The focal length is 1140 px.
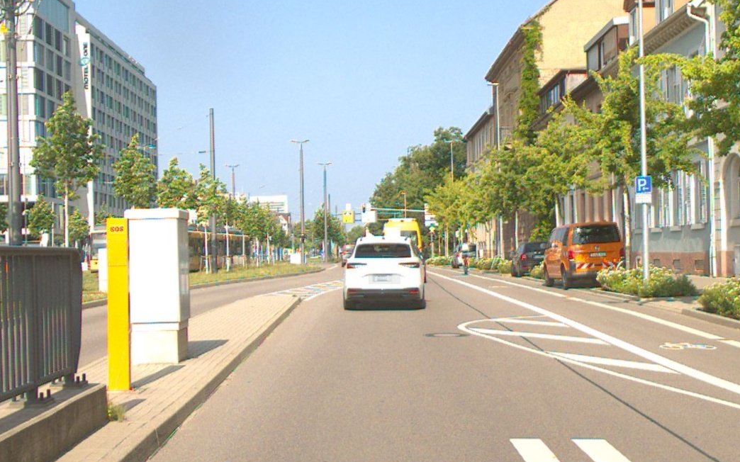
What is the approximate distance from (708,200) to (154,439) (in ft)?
104

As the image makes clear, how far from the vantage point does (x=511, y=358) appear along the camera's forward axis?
15.4 m

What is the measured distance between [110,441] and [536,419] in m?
3.90

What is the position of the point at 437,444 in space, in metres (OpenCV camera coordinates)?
(0.53, 1.61, 9.02)

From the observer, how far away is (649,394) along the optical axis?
1206cm

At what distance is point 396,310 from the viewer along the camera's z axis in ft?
85.6

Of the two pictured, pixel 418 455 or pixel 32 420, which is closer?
pixel 32 420

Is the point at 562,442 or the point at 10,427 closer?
the point at 10,427

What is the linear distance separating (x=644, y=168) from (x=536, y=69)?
43.3m

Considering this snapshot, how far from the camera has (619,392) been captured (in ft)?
39.9

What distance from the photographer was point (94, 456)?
7.54 metres

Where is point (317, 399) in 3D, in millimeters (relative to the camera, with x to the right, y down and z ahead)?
(-532, 1631, 11585)

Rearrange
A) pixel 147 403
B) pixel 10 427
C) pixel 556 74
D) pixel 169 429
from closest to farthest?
1. pixel 10 427
2. pixel 169 429
3. pixel 147 403
4. pixel 556 74

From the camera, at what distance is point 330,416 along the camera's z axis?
34.4ft

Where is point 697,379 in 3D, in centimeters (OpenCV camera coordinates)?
(382, 165, 1327)

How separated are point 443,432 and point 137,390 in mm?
3463

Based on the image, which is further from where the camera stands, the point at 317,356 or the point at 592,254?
the point at 592,254

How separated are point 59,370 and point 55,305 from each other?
445 millimetres

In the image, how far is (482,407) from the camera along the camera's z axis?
432 inches

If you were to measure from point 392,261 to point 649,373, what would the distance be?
11205 mm

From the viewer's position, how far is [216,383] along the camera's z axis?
12065 millimetres

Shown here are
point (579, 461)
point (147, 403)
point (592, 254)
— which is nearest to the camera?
point (579, 461)

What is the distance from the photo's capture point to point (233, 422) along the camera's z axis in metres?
10.1
